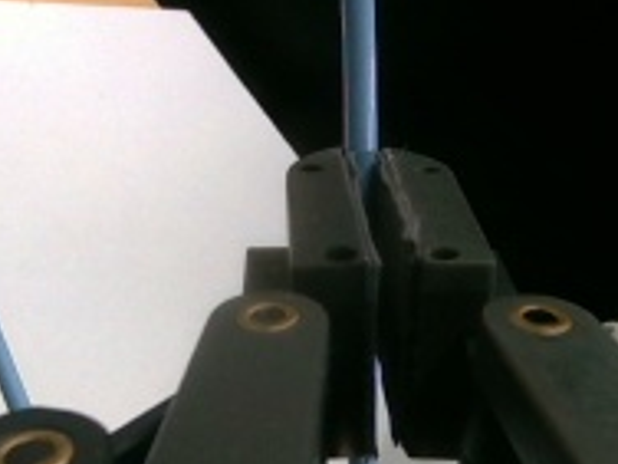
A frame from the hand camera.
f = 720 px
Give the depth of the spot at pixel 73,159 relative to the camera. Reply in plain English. Close to 0.454 meters.
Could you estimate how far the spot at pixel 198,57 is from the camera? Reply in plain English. I'd estimate 0.662 meters.
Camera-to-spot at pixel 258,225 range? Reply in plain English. Close to 0.558 meters.
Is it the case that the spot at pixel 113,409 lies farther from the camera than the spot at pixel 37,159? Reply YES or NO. NO.
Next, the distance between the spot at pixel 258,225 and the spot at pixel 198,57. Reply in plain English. About 0.194 meters.
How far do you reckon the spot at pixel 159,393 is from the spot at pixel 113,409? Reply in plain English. roughly 0.032 meters
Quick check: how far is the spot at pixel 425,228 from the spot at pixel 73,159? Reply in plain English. roughly 0.399 meters
